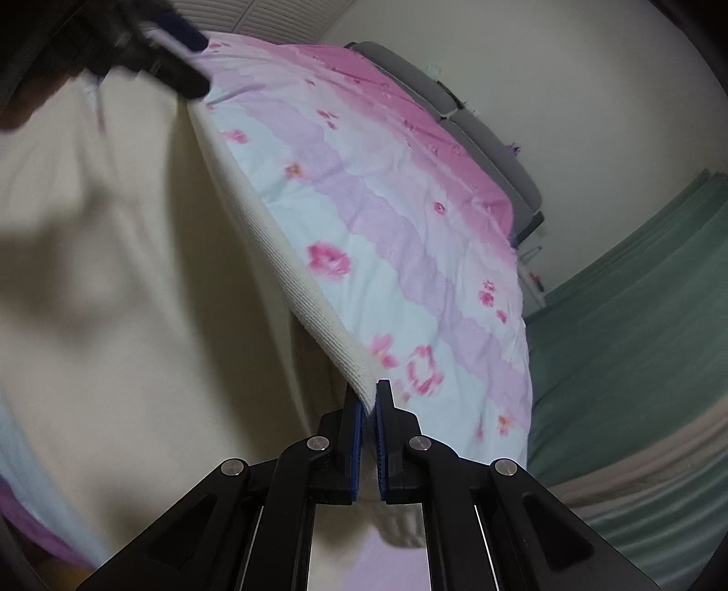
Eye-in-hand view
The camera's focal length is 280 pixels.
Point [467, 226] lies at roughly 77.6 cm from the camera.
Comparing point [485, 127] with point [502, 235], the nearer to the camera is point [502, 235].
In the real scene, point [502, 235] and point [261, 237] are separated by 111.2 cm, point to point.
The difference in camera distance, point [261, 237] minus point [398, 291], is -29.1 cm.
